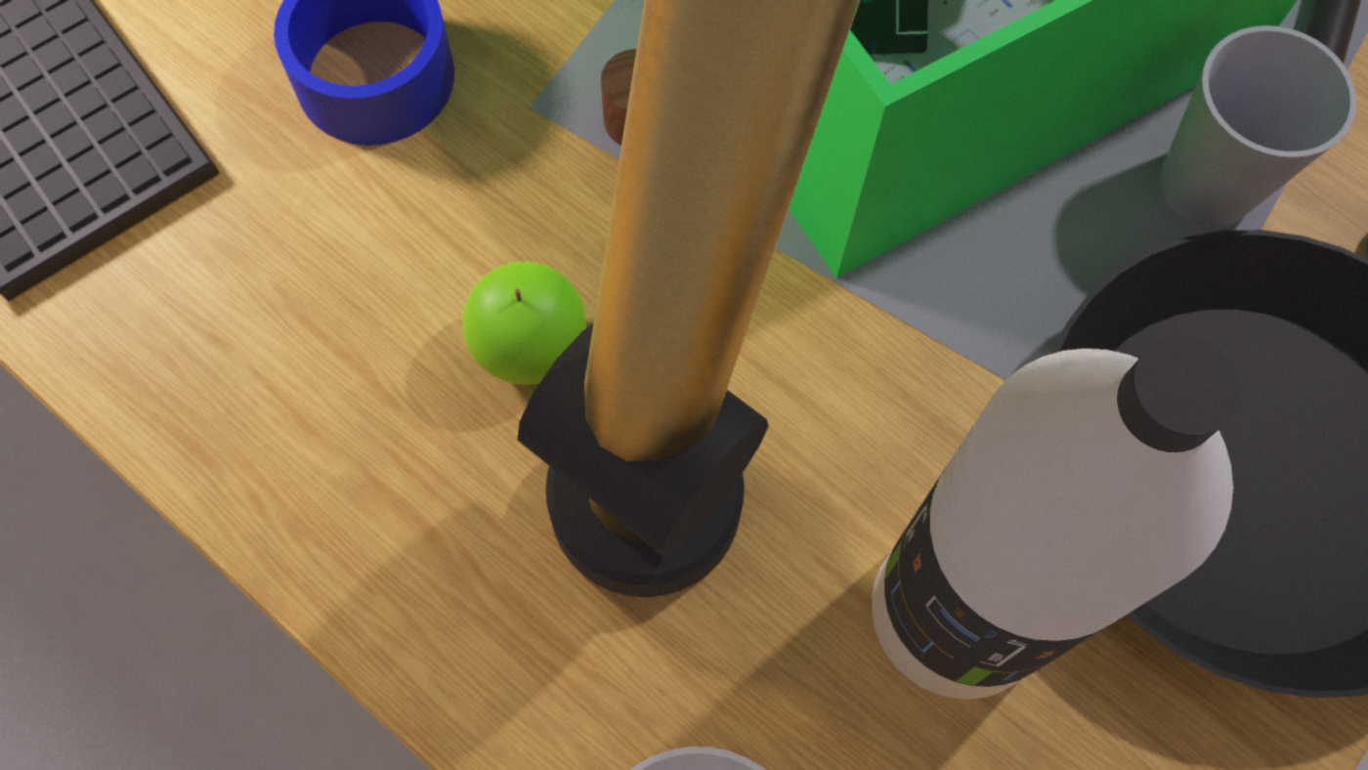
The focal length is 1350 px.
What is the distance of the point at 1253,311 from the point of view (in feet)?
2.402

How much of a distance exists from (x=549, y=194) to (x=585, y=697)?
277 millimetres

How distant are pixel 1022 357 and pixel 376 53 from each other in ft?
1.333

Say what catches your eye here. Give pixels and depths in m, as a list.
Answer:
- bottle (1060,514): 0.429 m

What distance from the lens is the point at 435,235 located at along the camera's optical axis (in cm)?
74.5

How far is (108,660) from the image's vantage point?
4.473 feet

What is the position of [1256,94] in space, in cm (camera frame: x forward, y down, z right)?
(72.9, -15.6, 30.8)

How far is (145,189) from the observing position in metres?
0.737

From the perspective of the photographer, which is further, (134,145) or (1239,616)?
(134,145)

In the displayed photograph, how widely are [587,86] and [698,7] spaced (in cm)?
45.0

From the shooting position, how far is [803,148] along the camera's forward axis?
39.7 centimetres

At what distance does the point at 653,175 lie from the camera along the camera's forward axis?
403 millimetres

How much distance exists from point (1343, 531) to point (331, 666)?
1.679 feet

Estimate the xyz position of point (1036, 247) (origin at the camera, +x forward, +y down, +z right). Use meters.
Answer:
(0.749, -0.076, 0.195)

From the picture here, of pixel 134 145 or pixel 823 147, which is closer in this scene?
pixel 823 147

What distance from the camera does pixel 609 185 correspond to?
2.489 ft

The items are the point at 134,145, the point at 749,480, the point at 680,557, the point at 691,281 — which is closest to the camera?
the point at 691,281

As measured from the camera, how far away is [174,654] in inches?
53.80
